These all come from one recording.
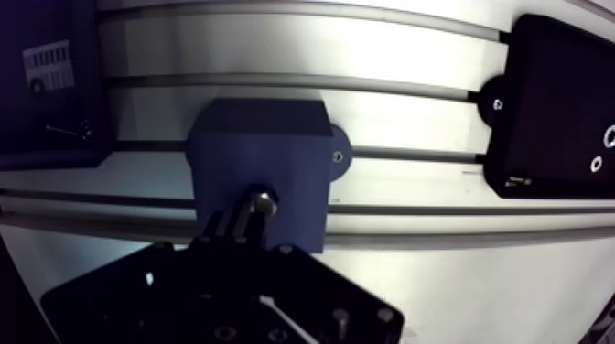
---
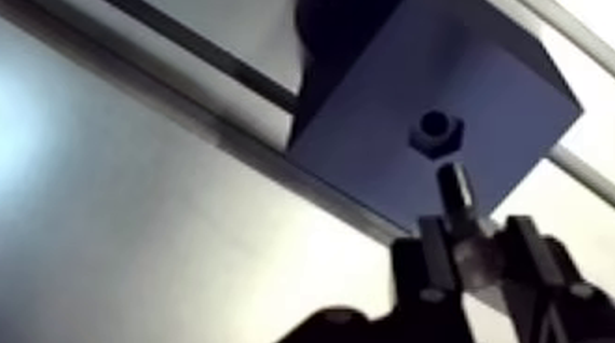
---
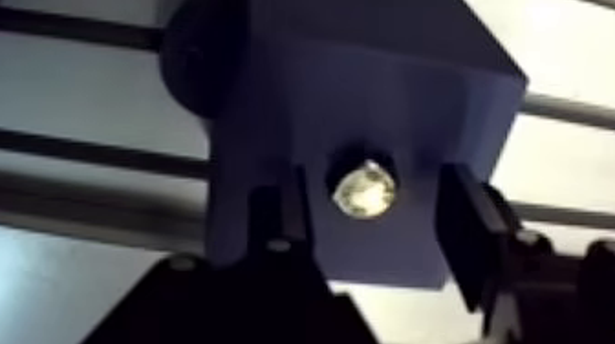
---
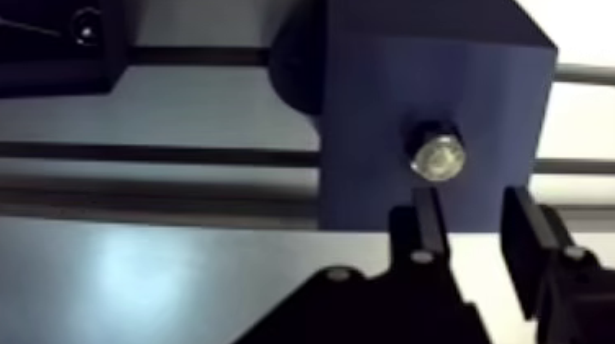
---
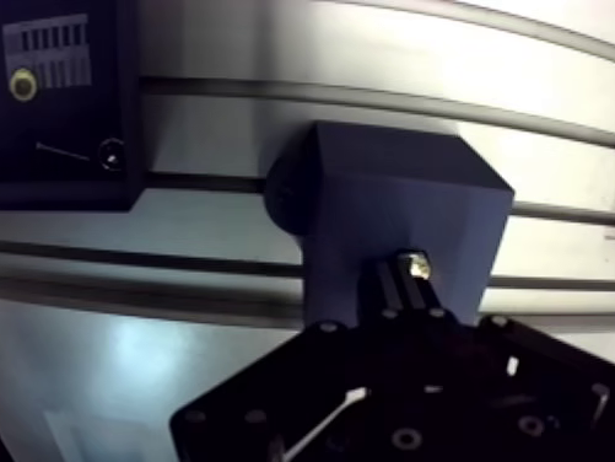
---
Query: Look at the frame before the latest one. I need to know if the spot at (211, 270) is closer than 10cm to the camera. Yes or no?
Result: No
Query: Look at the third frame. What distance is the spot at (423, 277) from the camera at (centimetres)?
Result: The spot at (423, 277) lies at roughly 20.6cm from the camera.
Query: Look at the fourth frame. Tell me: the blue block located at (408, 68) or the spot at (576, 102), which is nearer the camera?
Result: Of the blue block located at (408, 68) and the spot at (576, 102), the lower depth value goes to the blue block located at (408, 68).
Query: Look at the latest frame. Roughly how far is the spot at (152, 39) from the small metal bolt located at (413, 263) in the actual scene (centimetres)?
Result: The straight-line distance between the spot at (152, 39) and the small metal bolt located at (413, 263) is 15.4cm.
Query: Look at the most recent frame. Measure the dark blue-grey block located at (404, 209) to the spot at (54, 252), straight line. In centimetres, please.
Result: distance from the dark blue-grey block located at (404, 209) to the spot at (54, 252) is roughly 21.1cm
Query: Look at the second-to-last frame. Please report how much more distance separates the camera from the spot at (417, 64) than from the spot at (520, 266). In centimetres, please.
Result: Relative to the camera, the spot at (417, 64) is deeper than the spot at (520, 266) by 3.9cm.
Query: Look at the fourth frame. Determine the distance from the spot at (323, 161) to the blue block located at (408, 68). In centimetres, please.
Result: Straight-line distance, the spot at (323, 161) to the blue block located at (408, 68): 4.3cm.
